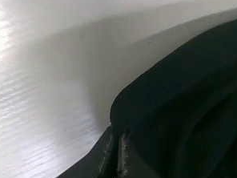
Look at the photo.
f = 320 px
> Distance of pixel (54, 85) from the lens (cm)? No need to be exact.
17 cm
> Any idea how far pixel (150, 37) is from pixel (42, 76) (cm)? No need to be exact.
6 cm
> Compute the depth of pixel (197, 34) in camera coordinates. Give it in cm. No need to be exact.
18 cm
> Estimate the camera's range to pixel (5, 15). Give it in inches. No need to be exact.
6 in
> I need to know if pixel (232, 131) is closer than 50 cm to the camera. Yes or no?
yes
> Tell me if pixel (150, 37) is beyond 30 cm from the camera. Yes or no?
no
